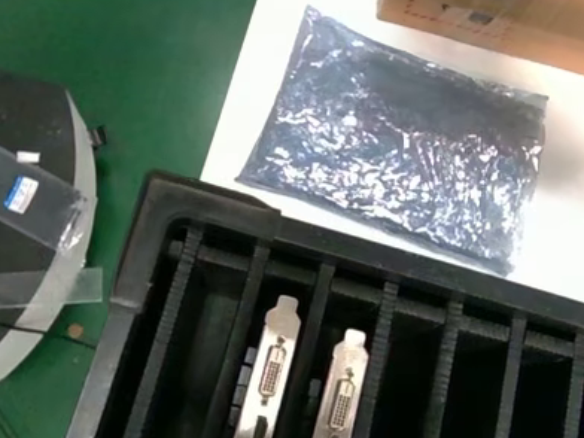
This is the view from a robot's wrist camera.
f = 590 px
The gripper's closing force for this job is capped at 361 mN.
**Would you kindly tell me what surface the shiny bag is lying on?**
The shiny bag is lying on a flat white surface.

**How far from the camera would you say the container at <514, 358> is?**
34.6 centimeters

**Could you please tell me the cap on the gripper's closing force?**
361 mN

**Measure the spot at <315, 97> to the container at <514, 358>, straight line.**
25.9 centimeters

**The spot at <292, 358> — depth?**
32.7 centimeters

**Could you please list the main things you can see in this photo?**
Slotted black bin, two cards with metal brackets, shiny bag, cardboard box

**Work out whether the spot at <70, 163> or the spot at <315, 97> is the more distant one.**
the spot at <70, 163>

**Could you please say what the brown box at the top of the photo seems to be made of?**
Cardboard

